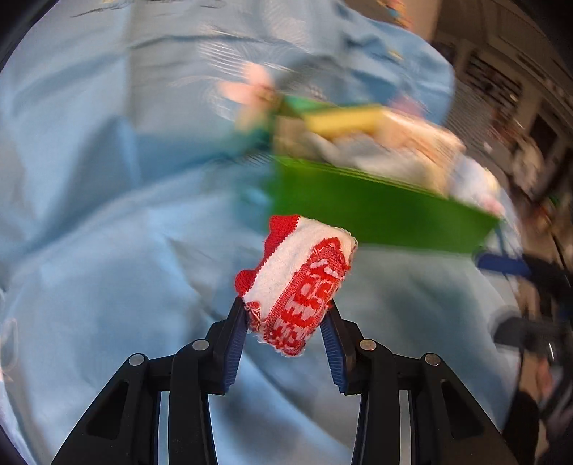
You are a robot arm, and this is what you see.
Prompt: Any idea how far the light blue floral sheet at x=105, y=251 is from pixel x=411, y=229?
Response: 290 millimetres.

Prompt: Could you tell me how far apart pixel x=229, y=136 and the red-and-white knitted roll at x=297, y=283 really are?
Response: 197 millimetres.

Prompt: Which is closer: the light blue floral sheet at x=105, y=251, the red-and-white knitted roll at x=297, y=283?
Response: The red-and-white knitted roll.

